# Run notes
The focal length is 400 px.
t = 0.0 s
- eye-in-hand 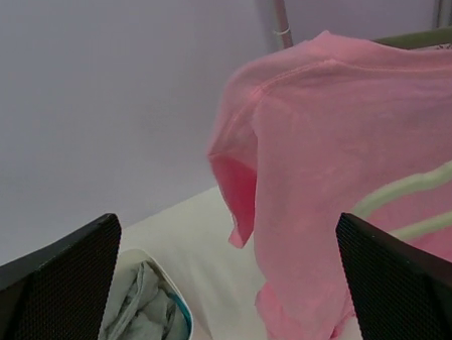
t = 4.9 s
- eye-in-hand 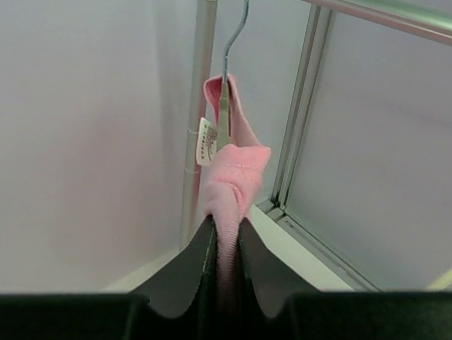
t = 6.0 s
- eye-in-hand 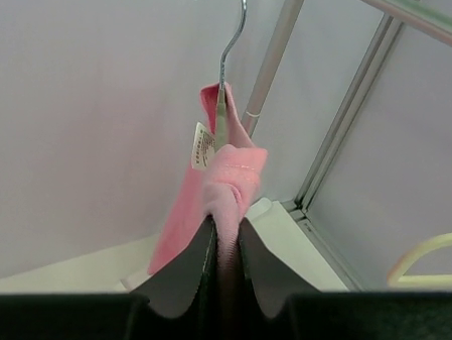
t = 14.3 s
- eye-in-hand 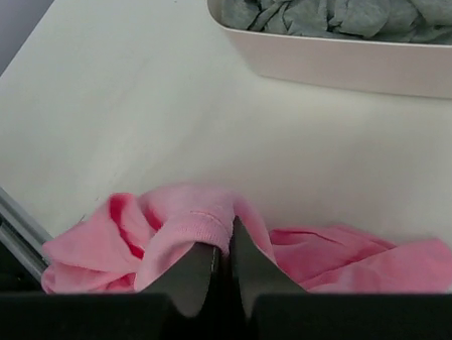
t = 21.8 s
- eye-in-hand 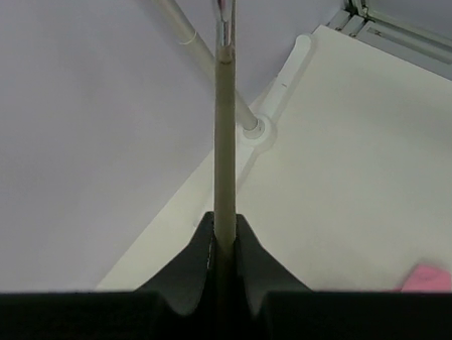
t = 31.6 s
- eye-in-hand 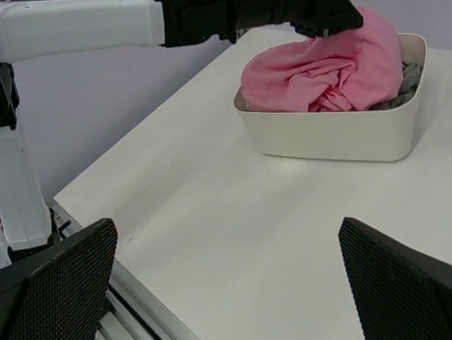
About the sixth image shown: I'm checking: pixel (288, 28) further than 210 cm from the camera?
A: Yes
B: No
B: No
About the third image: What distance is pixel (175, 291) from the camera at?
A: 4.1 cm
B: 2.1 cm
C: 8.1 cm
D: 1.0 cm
C: 8.1 cm
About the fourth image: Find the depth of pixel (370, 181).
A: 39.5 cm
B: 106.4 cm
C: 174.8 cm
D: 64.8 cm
A: 39.5 cm
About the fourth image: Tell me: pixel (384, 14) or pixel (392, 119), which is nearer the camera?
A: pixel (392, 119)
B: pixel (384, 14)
B: pixel (384, 14)
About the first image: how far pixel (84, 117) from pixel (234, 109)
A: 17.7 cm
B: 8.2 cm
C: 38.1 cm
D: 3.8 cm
C: 38.1 cm
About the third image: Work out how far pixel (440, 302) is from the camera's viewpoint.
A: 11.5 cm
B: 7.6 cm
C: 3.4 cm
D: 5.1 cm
C: 3.4 cm
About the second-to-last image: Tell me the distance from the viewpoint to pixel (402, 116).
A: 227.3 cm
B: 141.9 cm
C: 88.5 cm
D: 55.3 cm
D: 55.3 cm
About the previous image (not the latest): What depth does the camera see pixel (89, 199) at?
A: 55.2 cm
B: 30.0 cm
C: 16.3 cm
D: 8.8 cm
A: 55.2 cm
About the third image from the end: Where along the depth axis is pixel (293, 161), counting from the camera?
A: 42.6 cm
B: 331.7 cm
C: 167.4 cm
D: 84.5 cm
A: 42.6 cm
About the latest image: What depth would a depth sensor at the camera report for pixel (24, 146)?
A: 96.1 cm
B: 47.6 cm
B: 47.6 cm
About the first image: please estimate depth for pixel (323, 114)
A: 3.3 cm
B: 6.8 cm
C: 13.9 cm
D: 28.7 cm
D: 28.7 cm
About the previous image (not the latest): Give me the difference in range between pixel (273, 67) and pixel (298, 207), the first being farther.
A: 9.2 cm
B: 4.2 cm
A: 9.2 cm
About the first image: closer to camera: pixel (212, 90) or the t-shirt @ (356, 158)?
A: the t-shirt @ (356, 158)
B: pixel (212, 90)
A: the t-shirt @ (356, 158)
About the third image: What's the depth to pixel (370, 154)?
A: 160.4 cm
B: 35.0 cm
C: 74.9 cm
C: 74.9 cm
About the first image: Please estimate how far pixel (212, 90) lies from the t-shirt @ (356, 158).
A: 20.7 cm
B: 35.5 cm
B: 35.5 cm
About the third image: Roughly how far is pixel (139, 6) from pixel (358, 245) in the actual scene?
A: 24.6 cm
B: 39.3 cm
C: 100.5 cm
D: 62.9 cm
D: 62.9 cm
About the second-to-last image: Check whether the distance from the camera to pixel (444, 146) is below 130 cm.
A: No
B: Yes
B: Yes
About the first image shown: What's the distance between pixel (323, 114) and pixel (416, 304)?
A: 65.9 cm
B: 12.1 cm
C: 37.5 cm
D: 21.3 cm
D: 21.3 cm
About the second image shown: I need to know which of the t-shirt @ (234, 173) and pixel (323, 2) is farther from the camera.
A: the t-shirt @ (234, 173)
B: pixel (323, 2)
B: pixel (323, 2)
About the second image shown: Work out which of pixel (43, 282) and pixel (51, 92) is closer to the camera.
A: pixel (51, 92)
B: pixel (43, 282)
A: pixel (51, 92)
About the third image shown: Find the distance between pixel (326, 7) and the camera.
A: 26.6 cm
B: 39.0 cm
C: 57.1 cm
C: 57.1 cm
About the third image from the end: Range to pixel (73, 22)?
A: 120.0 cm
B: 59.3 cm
B: 59.3 cm
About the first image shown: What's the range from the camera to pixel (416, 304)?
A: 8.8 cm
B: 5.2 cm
A: 8.8 cm
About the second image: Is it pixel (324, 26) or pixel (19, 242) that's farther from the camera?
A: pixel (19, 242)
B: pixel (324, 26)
B: pixel (324, 26)
